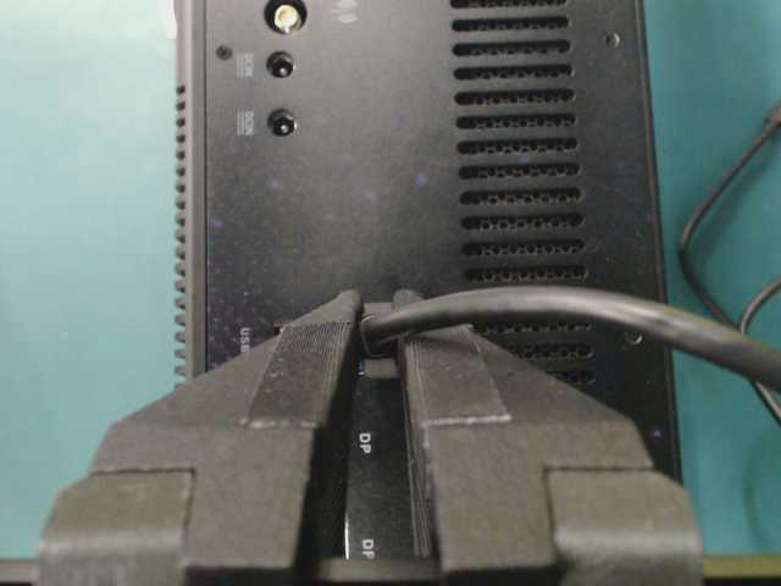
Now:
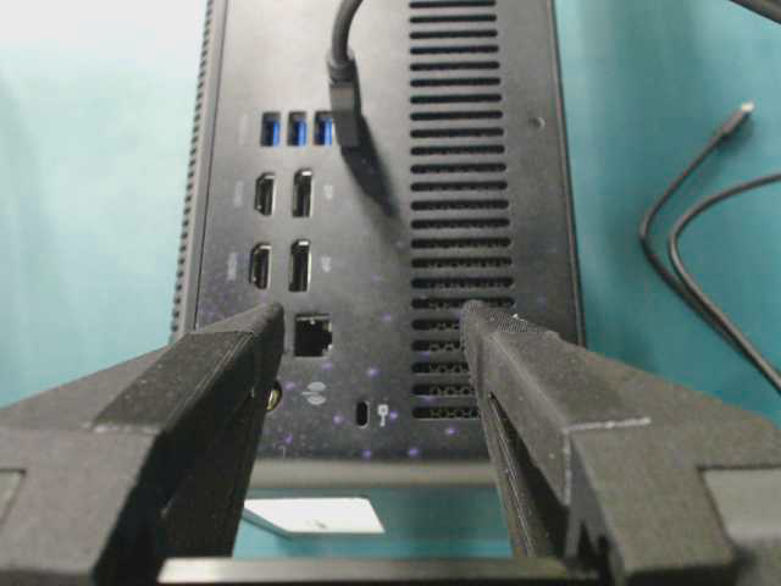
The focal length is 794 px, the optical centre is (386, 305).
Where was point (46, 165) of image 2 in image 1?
out of view
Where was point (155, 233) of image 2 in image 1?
[116, 252]
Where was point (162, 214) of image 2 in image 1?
[122, 227]
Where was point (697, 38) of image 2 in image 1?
out of view
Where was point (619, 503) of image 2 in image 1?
on the gripper
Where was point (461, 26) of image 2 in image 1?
[533, 183]
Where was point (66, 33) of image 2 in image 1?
out of view
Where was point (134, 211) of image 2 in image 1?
[88, 224]
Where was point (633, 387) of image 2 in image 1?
on the gripper
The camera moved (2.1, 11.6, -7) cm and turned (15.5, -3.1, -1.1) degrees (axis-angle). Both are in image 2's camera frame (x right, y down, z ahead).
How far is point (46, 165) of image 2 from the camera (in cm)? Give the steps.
In image 1: out of view, so can't triangulate
Estimated depth ≈ 46.6 cm
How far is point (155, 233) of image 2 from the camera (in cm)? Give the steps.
In image 1: (116, 252)
Lens distortion: small
Corrected for the turn = (116, 252) rotated by (-15.5, 3.1, 1.1) degrees = (158, 463)
Parallax in y = 463 − 233 = 230 px
Pixels from centre = 463 − 305 = 158 px
Depth = (focal length × move down − pixels from centre × move ahead) ÷ parallax = (794 × 11.6 − 158 × (-7)) ÷ 230 = (9210.4 − (-1106)) ÷ 230 = 10316.4 ÷ 230 = 44.9 cm
